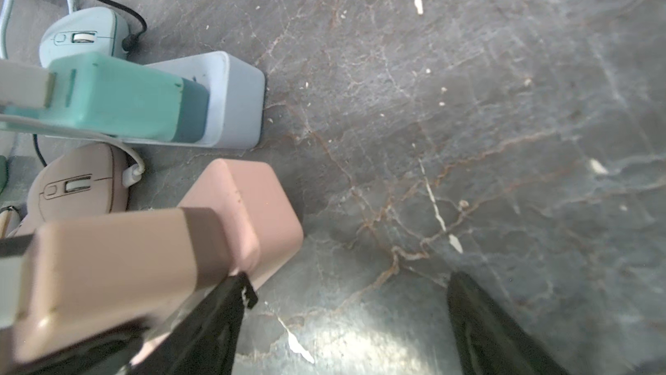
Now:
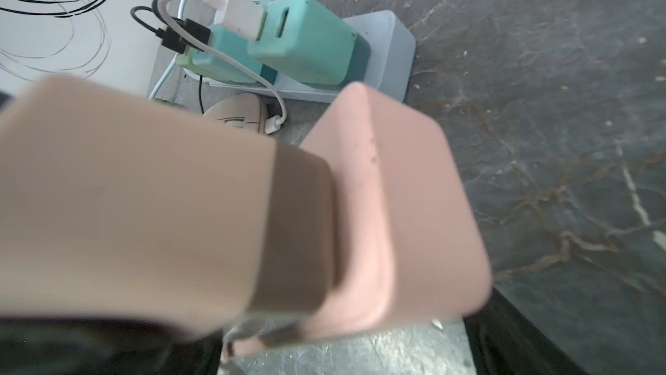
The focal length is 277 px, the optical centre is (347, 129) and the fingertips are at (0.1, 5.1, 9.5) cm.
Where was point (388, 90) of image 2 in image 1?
[235, 136]
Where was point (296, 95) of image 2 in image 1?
[146, 144]
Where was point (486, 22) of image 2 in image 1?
[320, 54]
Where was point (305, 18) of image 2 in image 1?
[95, 84]
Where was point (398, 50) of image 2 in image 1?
[240, 91]
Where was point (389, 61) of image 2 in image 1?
[228, 107]
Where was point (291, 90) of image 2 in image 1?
[135, 141]
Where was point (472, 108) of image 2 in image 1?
[317, 139]
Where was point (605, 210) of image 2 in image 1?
[418, 222]
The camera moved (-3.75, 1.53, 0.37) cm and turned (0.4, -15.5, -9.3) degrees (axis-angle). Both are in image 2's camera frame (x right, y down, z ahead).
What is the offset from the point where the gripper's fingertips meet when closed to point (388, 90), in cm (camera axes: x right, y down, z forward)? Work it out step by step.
Same point in image 1: (235, 136)
Lens distortion: small
Corrected for the turn = (235, 136) rotated by (-0.4, 15.5, 9.3) degrees = (315, 126)
Parallax in x = 315 - 388 = -73 px
Pixels from centre = 315 - 347 = -32 px
Depth = (focal length · move right - pixels from centre · move ahead) / parallax = (277 · (-3.75) - (-32) · 0.37) / (-73) = (-1038.75 - (-11.84)) / (-73) = -1026.91 / (-73) = 14.1 cm
Right of the camera = (x - centre x) · depth / focal length = (388 - 347) · 14.1 / 277 = 2.1 cm
Down from the camera = (y - centre y) · depth / focal length = (90 - 129) · 14.1 / 277 = -2.0 cm
Offset = (right, down, depth) - fingertips = (2.1, -2.0, 14.1) - (0.1, 5.1, 9.5) = (2.0, -7.1, 4.6) cm
Between the fingers? no
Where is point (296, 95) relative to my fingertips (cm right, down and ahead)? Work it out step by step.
Same point in image 1: (146, 144)
Lens distortion: small
Corrected for the turn = (146, 144) rotated by (-0.4, 15.5, 9.3) degrees = (243, 121)
Parallax in x = 243 - 296 = -53 px
Pixels from centre = 243 - 347 = -104 px
Depth = (focal length · move right - pixels from centre · move ahead) / parallax = (277 · (-3.75) - (-104) · 0.37) / (-53) = (-1038.75 - (-38.48)) / (-53) = -1000.27 / (-53) = 18.9 cm
Right of the camera = (x - centre x) · depth / focal length = (296 - 347) · 18.9 / 277 = -3.5 cm
Down from the camera = (y - centre y) · depth / focal length = (95 - 129) · 18.9 / 277 = -2.3 cm
Offset = (right, down, depth) - fingertips = (-3.5, -2.3, 18.9) - (0.1, 5.1, 9.5) = (-3.6, -7.4, 9.4) cm
Between the fingers? no
